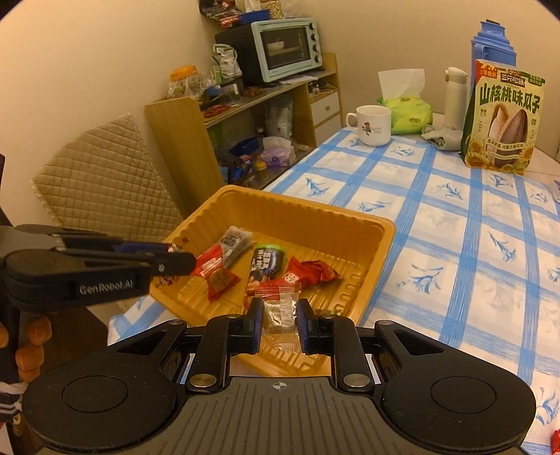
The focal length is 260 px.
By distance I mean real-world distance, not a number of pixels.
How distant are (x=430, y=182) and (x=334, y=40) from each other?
1110 mm

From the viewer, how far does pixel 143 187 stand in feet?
2.760

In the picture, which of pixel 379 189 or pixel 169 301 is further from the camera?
pixel 379 189

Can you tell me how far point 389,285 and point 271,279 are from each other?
0.148m

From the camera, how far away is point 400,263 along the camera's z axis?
1.052 feet

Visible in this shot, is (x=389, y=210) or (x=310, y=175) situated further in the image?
(x=310, y=175)

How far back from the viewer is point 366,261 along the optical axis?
0.315 metres

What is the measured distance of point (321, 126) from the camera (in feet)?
4.086

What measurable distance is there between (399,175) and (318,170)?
16.3cm

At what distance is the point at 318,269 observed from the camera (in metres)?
0.314

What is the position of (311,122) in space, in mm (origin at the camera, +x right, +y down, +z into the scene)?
(153, -579, 1167)

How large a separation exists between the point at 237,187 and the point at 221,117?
523mm

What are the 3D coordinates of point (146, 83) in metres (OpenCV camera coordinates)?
(-0.549, -0.655, 0.834)

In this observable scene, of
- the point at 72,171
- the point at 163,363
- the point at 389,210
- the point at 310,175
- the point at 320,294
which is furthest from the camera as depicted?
the point at 72,171

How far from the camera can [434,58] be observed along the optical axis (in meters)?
0.802

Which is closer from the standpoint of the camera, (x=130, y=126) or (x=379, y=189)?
(x=379, y=189)

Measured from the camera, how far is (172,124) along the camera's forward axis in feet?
2.766

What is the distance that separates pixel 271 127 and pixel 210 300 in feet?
3.674

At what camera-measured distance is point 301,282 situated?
304mm

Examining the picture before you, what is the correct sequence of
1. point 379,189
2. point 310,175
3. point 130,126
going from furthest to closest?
1. point 130,126
2. point 310,175
3. point 379,189

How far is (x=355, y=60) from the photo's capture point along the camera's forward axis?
106.0cm

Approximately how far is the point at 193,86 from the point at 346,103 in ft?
2.798

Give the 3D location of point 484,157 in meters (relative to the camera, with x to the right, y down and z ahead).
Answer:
(0.447, -0.184, 0.417)
